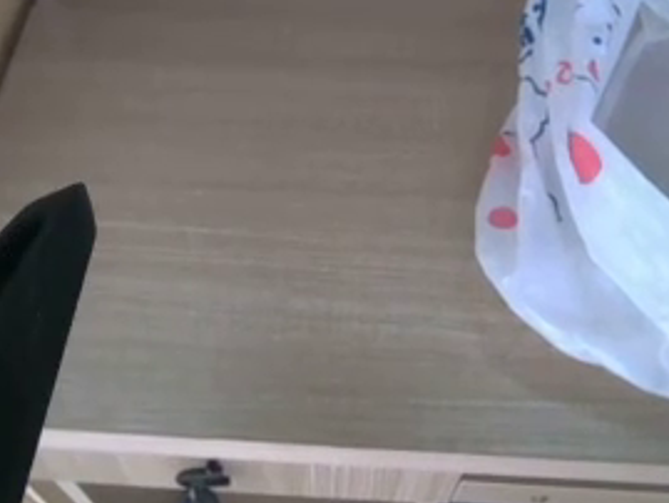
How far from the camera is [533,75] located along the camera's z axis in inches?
18.45

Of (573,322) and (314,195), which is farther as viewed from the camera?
(314,195)

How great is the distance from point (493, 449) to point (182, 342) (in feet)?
0.55

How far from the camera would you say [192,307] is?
17.78 inches

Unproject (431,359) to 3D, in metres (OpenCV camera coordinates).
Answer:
(0.049, 0.057, 0.437)

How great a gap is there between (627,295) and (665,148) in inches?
6.12

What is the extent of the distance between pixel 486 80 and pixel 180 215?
22.1 centimetres

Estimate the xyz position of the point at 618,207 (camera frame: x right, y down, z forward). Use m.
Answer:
(0.131, -0.020, 0.388)

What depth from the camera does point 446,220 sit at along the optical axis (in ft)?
1.60

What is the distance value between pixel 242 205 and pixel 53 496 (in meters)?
0.41

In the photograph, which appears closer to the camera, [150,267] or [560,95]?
[560,95]

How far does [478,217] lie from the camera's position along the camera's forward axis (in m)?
0.46

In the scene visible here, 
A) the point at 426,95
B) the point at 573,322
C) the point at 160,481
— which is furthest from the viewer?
the point at 426,95

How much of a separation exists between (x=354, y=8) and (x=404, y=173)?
15.1 cm

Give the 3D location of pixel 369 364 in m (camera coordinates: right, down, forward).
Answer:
(0.017, 0.059, 0.434)

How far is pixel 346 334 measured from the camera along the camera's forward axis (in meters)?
0.44

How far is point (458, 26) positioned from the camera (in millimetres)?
579

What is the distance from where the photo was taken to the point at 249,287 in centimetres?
45.8

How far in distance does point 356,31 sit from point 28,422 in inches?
19.86

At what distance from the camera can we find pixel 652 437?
41.6 centimetres

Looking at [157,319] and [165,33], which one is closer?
[157,319]

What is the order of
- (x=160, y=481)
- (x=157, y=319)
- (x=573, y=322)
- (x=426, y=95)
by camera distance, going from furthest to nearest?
1. (x=426, y=95)
2. (x=160, y=481)
3. (x=157, y=319)
4. (x=573, y=322)

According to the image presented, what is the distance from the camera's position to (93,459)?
0.47 metres
